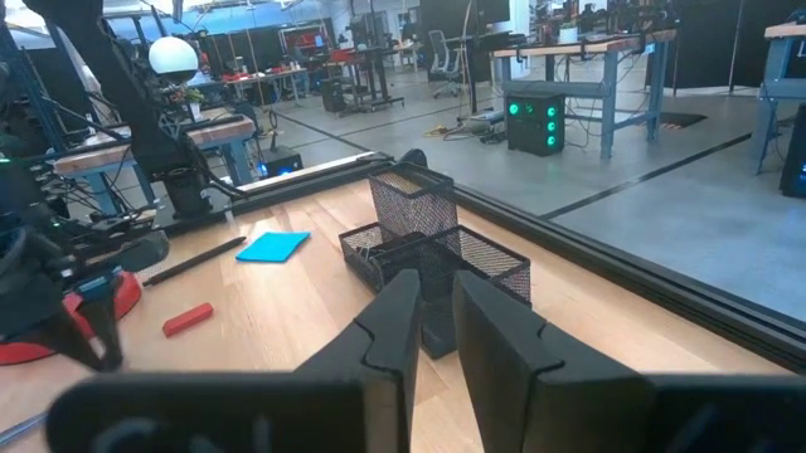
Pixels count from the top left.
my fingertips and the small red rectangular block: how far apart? 40.2 cm
